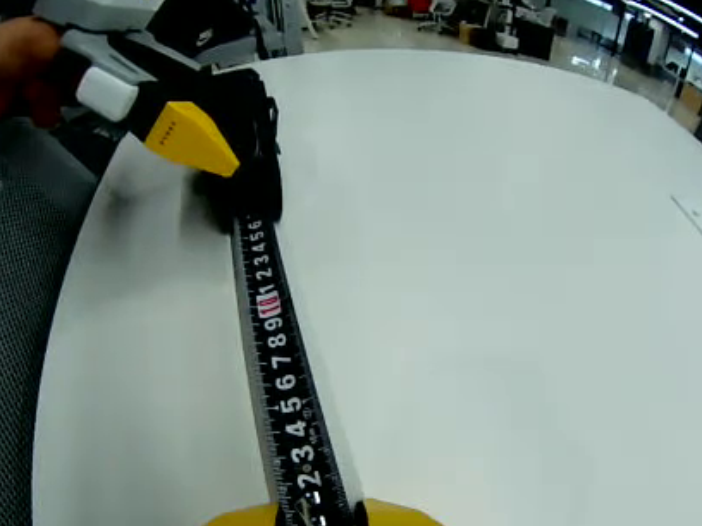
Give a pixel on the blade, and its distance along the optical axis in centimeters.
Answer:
(283, 380), 13.5 centimeters

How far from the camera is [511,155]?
29.4 cm

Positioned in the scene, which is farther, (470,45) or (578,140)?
(470,45)

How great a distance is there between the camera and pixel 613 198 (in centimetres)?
26.9

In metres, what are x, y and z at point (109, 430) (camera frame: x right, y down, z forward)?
(-0.112, 0.073, 0.128)

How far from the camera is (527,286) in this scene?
0.624ft

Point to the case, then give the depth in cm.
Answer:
[255,148], 18.5 cm

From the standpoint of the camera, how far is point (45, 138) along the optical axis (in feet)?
0.76

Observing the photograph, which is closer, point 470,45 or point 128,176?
point 128,176

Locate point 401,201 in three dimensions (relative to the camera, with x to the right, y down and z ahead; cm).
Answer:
(3.3, -4.1, 23.6)

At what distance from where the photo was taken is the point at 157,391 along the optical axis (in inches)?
5.64

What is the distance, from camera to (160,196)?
0.25 meters

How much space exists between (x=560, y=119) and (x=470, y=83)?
4.97 inches

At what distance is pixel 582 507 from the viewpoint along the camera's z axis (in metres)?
0.11

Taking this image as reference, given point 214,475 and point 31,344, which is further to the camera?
point 31,344

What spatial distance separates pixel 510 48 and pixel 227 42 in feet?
13.51

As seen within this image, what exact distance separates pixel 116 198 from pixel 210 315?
6.72 inches

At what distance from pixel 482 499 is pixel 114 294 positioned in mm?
220

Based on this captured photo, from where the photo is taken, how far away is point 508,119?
35.6 centimetres
